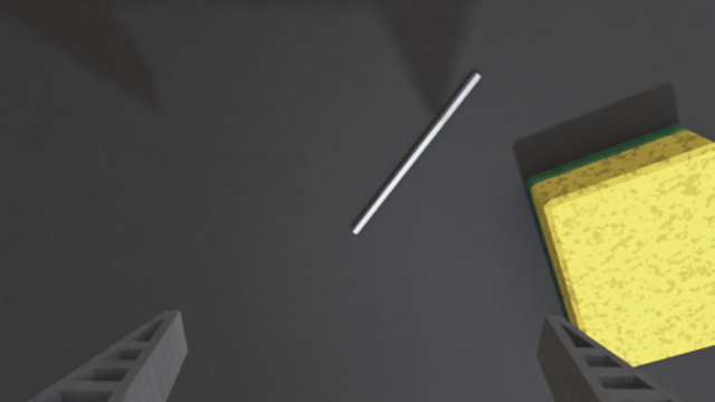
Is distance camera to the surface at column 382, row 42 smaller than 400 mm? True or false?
true
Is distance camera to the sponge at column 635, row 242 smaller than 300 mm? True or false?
true
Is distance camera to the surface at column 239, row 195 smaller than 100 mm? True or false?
false
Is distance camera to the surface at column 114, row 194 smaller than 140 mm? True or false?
false
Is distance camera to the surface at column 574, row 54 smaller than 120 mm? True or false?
false
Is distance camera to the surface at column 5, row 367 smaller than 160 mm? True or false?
false
